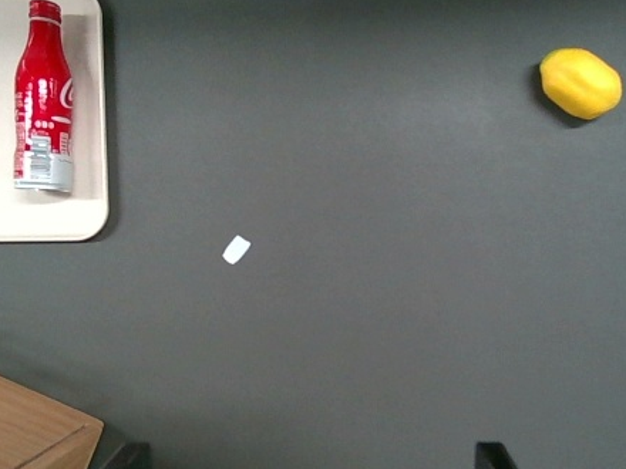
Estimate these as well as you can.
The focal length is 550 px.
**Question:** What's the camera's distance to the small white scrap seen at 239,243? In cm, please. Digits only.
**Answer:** 57.9

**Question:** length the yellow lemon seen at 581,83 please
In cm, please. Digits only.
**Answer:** 7.9

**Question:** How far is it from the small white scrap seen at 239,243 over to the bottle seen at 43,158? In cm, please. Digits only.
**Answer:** 21.4

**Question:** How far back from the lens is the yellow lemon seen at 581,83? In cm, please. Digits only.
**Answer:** 51.4

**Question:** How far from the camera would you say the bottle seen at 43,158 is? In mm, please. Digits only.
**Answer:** 550

